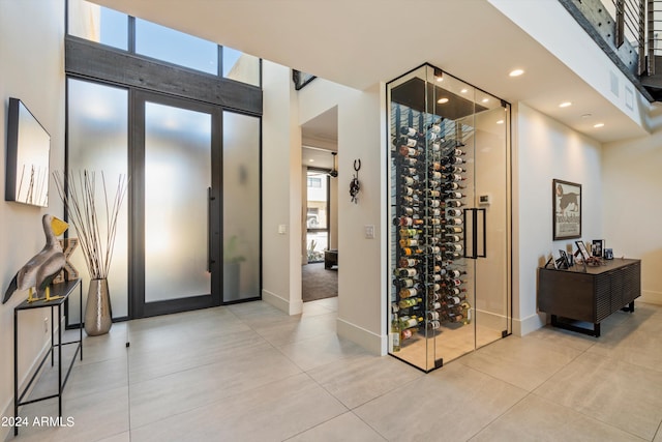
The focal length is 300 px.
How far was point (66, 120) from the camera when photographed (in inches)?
136

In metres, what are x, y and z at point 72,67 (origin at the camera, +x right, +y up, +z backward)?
(-3.01, 1.79, -3.47)

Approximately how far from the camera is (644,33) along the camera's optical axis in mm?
3947

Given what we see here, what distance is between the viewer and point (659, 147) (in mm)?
4520

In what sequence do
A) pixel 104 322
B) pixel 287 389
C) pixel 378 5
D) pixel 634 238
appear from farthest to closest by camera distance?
pixel 634 238 → pixel 104 322 → pixel 287 389 → pixel 378 5

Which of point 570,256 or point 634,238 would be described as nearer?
point 570,256

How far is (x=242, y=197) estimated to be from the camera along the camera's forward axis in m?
4.60

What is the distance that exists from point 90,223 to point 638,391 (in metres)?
5.46

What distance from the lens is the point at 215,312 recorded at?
412 centimetres

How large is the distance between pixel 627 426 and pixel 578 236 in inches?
125

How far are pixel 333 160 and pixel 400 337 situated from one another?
5795 mm

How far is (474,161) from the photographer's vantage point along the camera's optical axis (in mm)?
3221

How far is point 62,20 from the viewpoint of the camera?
11.0 feet

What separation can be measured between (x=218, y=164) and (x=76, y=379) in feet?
9.57

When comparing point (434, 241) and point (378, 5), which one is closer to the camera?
point (378, 5)

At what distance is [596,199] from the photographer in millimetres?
4781

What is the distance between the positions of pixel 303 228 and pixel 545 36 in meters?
7.08

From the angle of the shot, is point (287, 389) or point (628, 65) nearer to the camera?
point (287, 389)

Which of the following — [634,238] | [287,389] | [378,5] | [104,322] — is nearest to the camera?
[378,5]

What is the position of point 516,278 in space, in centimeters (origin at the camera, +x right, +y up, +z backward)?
(207, -64, -331)

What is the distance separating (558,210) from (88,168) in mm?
5834

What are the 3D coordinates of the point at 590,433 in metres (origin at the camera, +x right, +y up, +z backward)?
(1.53, -1.25, -1.76)

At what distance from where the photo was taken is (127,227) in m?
3.78
